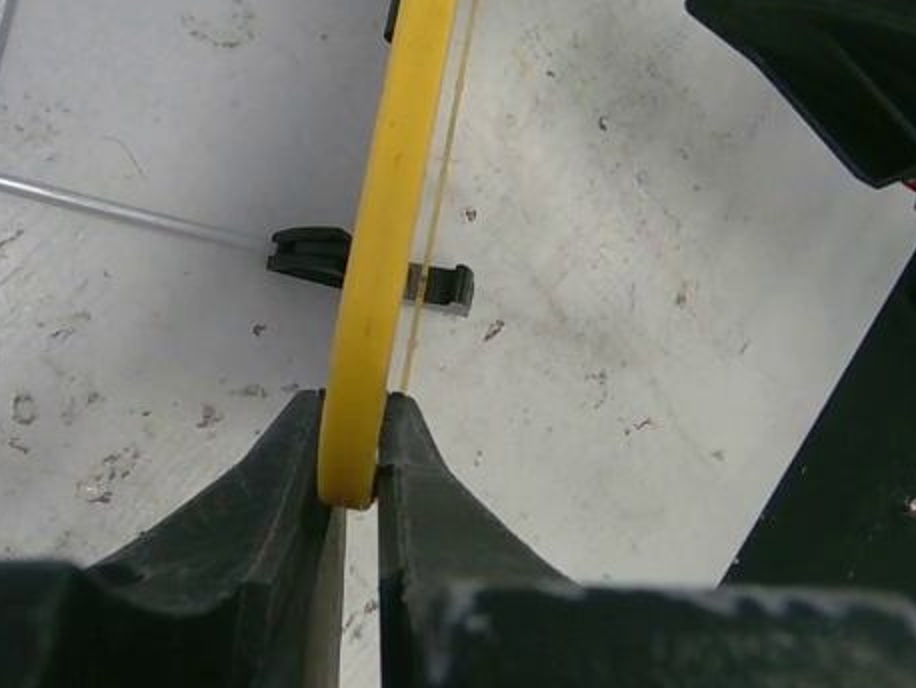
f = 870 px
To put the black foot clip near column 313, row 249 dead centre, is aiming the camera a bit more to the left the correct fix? yes
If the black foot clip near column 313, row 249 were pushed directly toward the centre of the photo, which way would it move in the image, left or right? right
